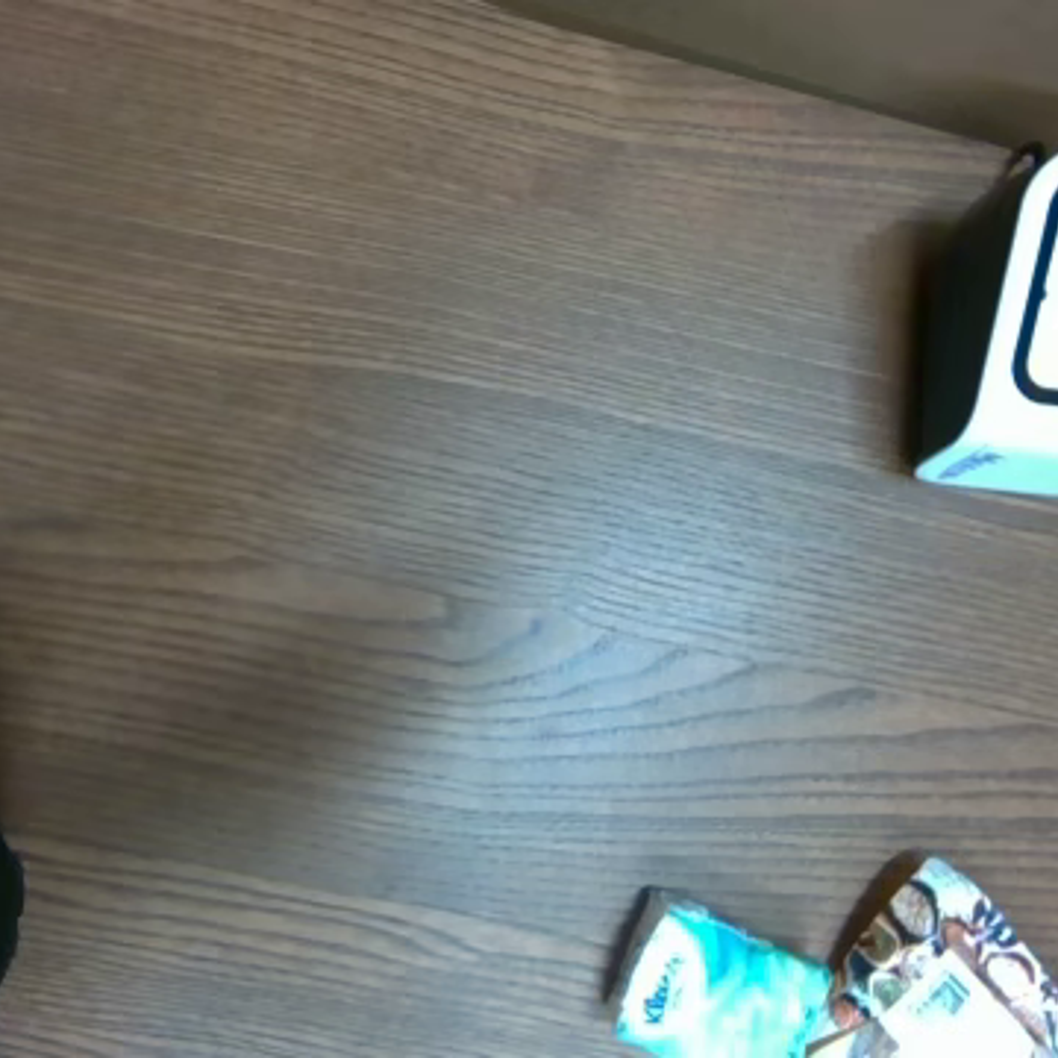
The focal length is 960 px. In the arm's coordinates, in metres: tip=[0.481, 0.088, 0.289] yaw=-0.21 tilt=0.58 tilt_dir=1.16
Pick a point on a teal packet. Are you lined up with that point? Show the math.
Teal packet: at (718, 997)
Spot straight below the gripper: (406, 692)
Error right in the picture: about 0.119 m
Error up in the picture: about -0.113 m
Picture right, in the arm's axes = (cos(yaw), sin(yaw)) = (cos(-0.21), sin(-0.21)) = (0.978, -0.208)
Picture up, in the arm's axes = (-sin(yaw), cos(yaw)) = (0.208, 0.978)
Move = error right * picture right + error up * picture up = 0.119 * (0.978, -0.208) + (-0.113) * (0.208, 0.978) = (0.093, -0.135) m
Goal = tip + move = (0.481, 0.088) + (0.093, -0.135) = (0.574, -0.047) m
Distance to move = sqrt(0.093^2 + (-0.135)^2) = 0.164 m
Lined up (within 0.02 m)? 0.164 >= 0.02, so no
